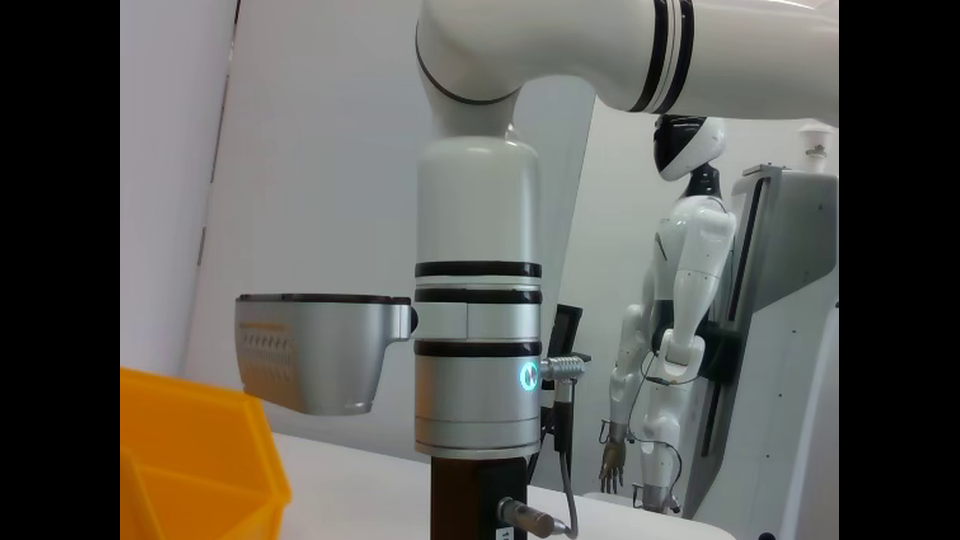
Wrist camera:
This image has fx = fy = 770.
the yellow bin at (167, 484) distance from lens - 50.9 centimetres
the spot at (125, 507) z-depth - 37.8 centimetres
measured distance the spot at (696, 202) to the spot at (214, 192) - 136.9 centimetres
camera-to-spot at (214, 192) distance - 86.4 centimetres
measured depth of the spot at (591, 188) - 277.7 centimetres
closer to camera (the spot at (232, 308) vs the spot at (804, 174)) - the spot at (232, 308)
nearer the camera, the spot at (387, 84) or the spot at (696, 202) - the spot at (387, 84)
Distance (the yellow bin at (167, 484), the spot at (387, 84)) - 48.3 centimetres
